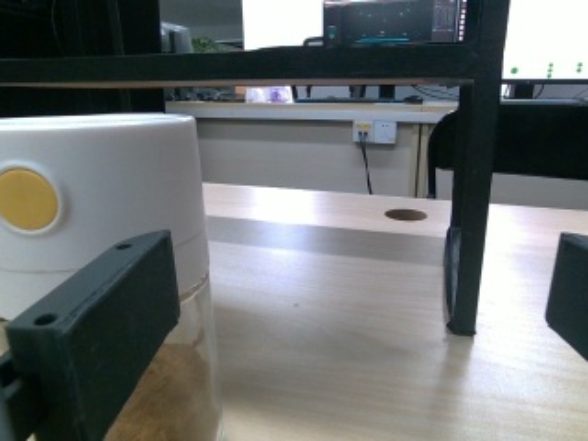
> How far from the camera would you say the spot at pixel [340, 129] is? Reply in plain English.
Looking through the camera, the spot at pixel [340, 129] is about 1621 millimetres away.
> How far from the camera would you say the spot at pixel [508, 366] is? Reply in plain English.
Looking through the camera, the spot at pixel [508, 366] is about 219 millimetres away.
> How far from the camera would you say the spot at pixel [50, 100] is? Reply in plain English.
Looking through the camera, the spot at pixel [50, 100] is about 1532 millimetres away.
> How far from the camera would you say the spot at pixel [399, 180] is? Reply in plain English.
Looking through the camera, the spot at pixel [399, 180] is about 1603 millimetres away.
